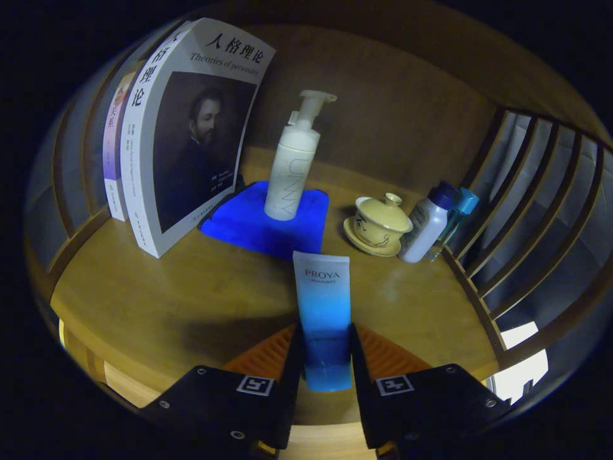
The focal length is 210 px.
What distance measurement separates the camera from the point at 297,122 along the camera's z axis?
187mm

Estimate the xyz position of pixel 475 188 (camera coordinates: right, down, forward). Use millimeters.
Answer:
(301, -92, 280)

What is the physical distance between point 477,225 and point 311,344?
0.316 metres

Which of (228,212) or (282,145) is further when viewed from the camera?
(228,212)

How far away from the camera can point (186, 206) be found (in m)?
0.193

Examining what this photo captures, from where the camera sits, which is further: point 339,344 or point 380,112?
point 380,112

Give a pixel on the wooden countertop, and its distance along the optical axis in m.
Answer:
(192, 300), 0.148 m

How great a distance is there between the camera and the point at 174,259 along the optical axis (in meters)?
0.178

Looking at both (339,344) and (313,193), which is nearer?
(339,344)

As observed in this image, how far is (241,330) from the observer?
13.9cm

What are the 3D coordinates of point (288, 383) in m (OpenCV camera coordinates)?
(-0.011, 0.079, 0.070)

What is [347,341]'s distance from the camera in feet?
0.398

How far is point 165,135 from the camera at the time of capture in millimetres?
116

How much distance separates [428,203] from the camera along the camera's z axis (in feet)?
0.766

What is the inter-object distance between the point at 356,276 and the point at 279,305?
0.099 meters

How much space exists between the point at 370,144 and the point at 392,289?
0.243 metres

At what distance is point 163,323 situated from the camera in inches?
4.72

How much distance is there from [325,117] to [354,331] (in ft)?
1.001
